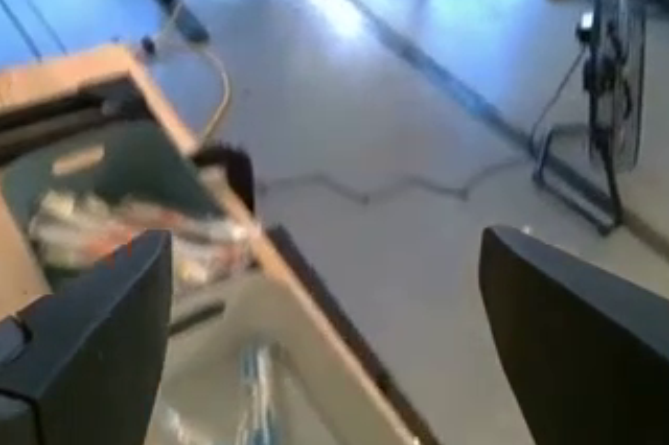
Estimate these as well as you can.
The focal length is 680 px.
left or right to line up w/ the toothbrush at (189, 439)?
Left
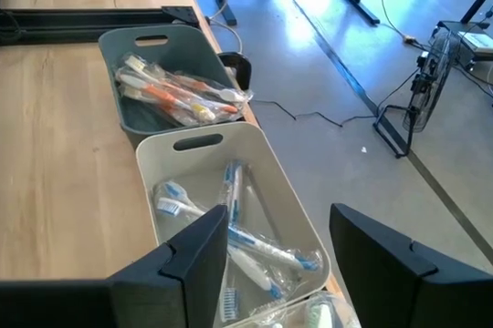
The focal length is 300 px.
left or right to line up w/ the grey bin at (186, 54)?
Left
